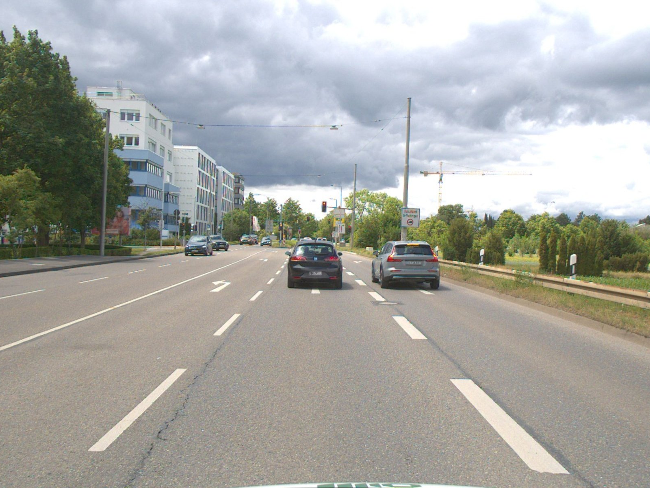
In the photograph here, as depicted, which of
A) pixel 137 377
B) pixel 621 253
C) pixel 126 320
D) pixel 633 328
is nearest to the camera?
pixel 137 377

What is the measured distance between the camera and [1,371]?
739 centimetres

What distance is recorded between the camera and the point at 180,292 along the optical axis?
59.5ft

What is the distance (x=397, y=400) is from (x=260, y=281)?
16912 millimetres

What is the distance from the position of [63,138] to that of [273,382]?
35.5 m

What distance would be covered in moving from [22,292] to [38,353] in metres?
10.1

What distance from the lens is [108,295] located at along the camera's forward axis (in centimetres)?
1716

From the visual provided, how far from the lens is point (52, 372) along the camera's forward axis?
7.42 metres

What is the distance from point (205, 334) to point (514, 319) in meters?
5.95

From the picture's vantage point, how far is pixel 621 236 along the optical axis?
72.0 metres

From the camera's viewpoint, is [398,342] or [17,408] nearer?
[17,408]

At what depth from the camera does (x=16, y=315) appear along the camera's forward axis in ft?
41.6

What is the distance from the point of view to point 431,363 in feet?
27.3

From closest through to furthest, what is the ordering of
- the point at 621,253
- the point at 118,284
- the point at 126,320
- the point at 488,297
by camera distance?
the point at 126,320
the point at 488,297
the point at 118,284
the point at 621,253

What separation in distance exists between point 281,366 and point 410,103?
38.5 metres

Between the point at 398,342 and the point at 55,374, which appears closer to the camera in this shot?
the point at 55,374

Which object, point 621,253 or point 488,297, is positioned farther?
point 621,253

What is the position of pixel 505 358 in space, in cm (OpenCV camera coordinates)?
(240, 145, 870)

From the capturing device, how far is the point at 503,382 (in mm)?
7243

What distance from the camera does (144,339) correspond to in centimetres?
993

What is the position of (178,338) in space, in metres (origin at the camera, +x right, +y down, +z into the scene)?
(-2.23, 1.37, 10.06)

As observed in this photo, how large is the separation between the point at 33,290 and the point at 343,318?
10306mm

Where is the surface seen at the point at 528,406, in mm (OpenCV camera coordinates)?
(1930, 1464, 6206)
